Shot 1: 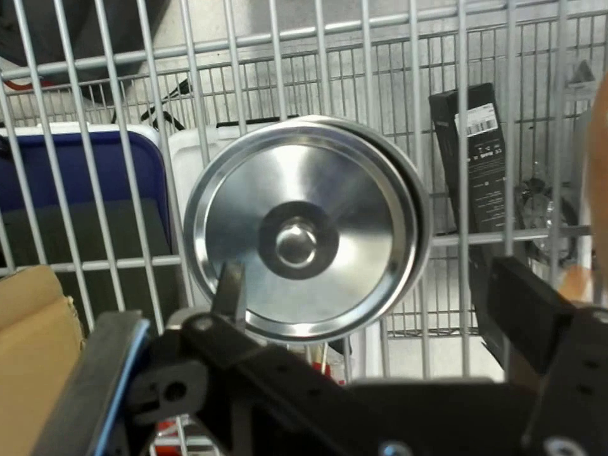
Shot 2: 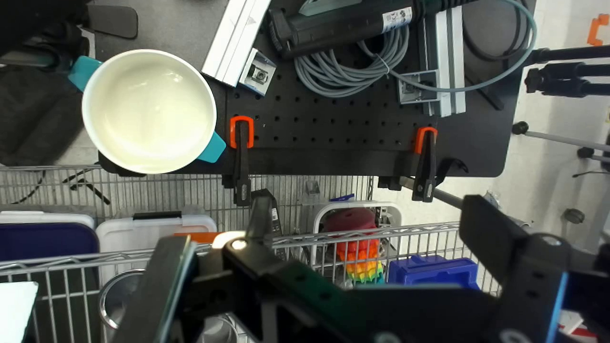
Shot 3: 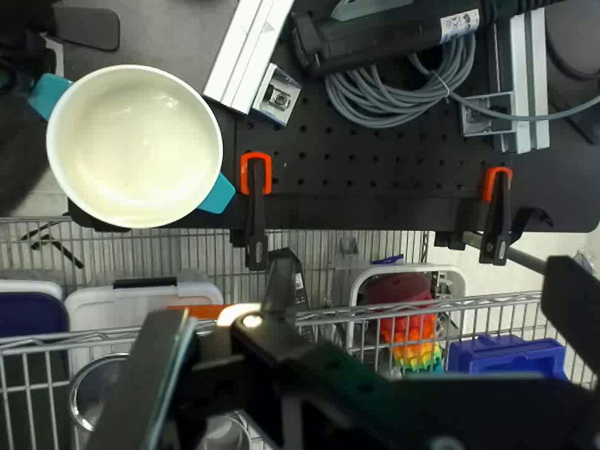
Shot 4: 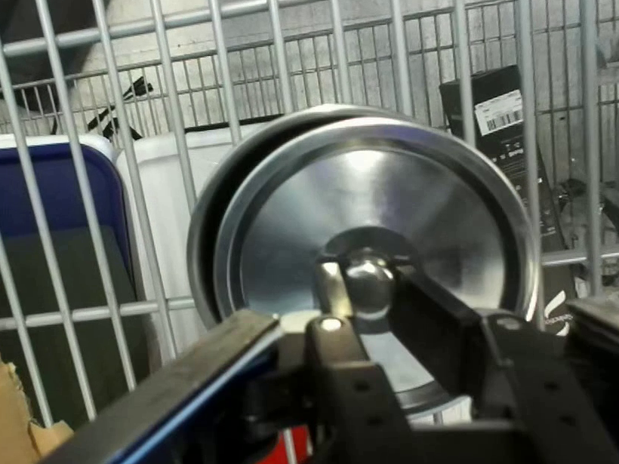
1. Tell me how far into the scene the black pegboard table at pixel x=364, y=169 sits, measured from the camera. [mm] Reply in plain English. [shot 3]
Approximately 470 millimeters.
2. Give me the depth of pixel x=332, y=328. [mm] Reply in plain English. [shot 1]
Roughly 225 millimeters.
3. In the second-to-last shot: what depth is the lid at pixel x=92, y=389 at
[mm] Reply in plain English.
497 millimeters or so.
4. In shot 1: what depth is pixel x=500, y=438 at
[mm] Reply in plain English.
82 millimeters.
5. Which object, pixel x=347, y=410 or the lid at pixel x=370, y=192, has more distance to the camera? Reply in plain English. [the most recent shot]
Probably the lid at pixel x=370, y=192.
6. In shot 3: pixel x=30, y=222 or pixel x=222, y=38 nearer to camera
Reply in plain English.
Looks like pixel x=222, y=38.
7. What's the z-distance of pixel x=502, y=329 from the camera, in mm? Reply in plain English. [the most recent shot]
Depth: 123 millimeters.
